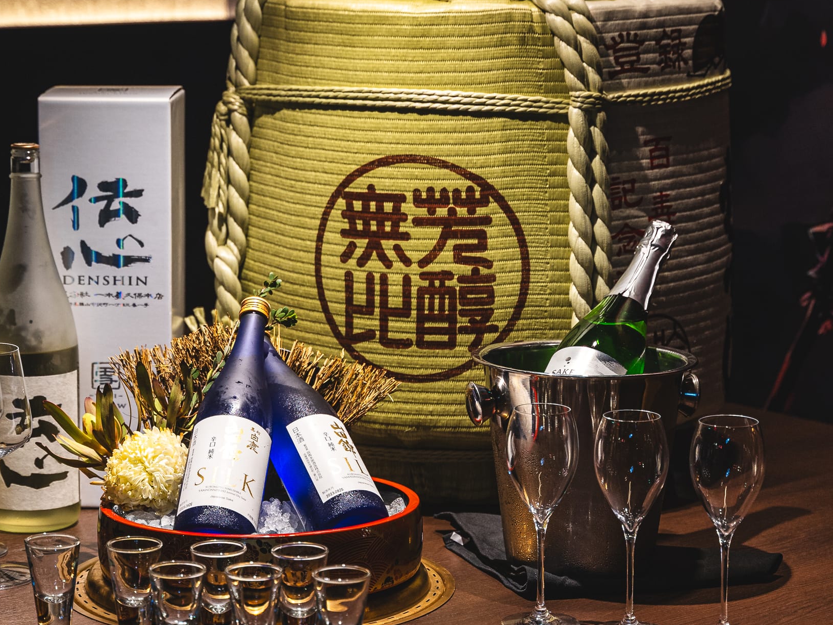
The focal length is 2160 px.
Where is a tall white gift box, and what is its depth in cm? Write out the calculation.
Pixel: (117, 220)
Edges: (97, 503), (112, 86)
Apparent size = sqrt((112 - 97)**2 + (503 - 86)**2) = 417 px
Actual size ~ 43.4 cm
Depth = focal length * actual size / apparent size = 2160 * 43.4 / 417 = 224.8 cm
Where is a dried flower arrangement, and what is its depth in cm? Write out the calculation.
Pixel: (179, 403)
Edges: (49, 454), (383, 370)
Apparent size = sqrt((383 - 49)**2 + (454 - 370)**2) = 344 px
Actual size ~ 33.7 cm
Depth = focal length * actual size / apparent size = 2160 * 33.7 / 344 = 211.6 cm
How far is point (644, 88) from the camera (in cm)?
222.8
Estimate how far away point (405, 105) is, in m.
2.217
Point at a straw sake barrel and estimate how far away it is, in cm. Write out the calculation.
Pixel: (467, 171)
Edges: (207, 205), (727, 140)
Apparent size = sqrt((727 - 207)**2 + (205 - 140)**2) = 524 px
Actual size ~ 54.2 cm
Depth = focal length * actual size / apparent size = 2160 * 54.2 / 524 = 223.4 cm
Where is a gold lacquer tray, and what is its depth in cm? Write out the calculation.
Pixel: (377, 608)
Edges: (76, 595), (451, 595)
Apparent size = 451 - 76 = 375 px
Actual size ~ 35.2 cm
Depth = focal length * actual size / apparent size = 2160 * 35.2 / 375 = 202.8 cm
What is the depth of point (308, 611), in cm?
183.5
